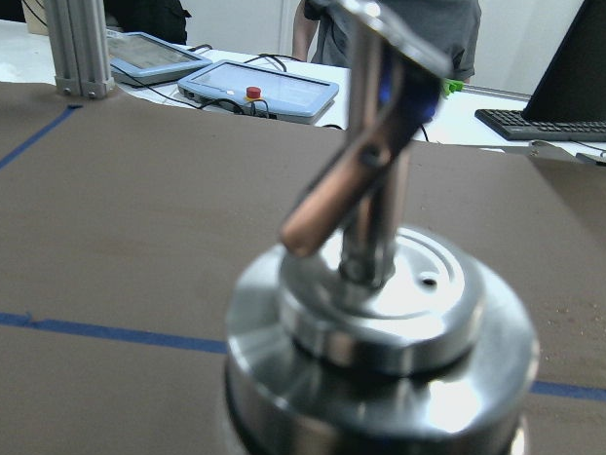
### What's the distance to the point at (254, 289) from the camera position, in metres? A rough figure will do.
0.16

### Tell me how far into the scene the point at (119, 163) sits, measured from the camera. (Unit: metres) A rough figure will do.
0.48

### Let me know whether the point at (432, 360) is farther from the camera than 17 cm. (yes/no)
No.

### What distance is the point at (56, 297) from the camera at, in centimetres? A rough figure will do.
32

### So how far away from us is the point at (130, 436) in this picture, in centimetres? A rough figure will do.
25

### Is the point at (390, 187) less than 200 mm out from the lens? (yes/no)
Yes.

